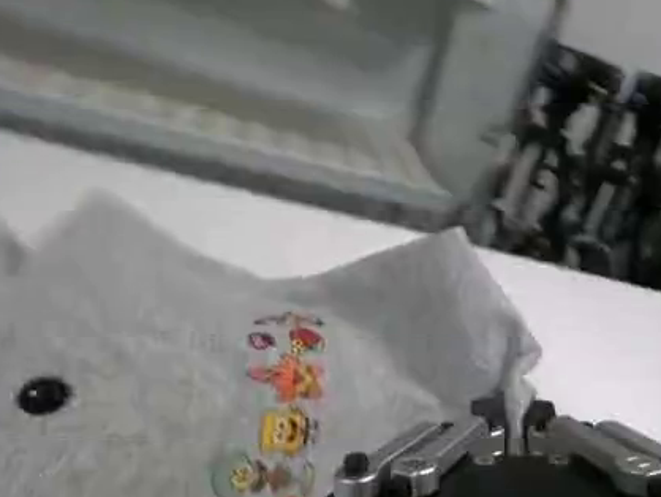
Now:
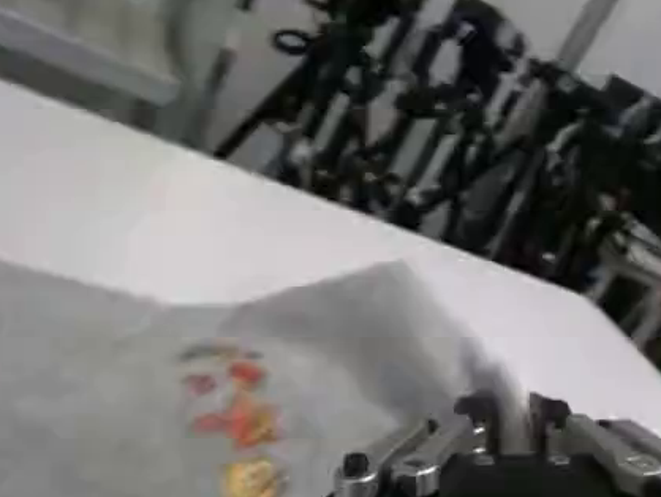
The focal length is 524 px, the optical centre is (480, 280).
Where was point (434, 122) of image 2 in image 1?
[616, 179]
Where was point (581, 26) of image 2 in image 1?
out of view
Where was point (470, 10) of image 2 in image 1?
[645, 85]
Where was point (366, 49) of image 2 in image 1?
[563, 134]
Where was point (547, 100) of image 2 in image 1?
out of view
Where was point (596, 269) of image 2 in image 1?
out of view
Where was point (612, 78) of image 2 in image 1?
out of view
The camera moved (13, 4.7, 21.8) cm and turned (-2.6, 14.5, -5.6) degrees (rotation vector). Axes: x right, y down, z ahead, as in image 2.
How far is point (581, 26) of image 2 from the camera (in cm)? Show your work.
In image 1: out of view, so can't triangulate
Depth by eye: about 168.7 cm
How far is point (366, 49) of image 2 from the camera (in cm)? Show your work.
In image 1: (563, 134)
Lens distortion: small
Without the rotation = (563, 134) rotated by (2.6, -14.5, 5.6) degrees = (445, 112)
Shift in x = 445 - 366 = 79 px
Pixels from centre = 445 - 480 = -35 px
Depth = (focal length * move right - pixels from centre * move ahead) / shift = (524 * 13 - (-35) * 21.8) / 79 = (6812 - (-763)) / 79 = 7575 / 79 = 95.9 cm
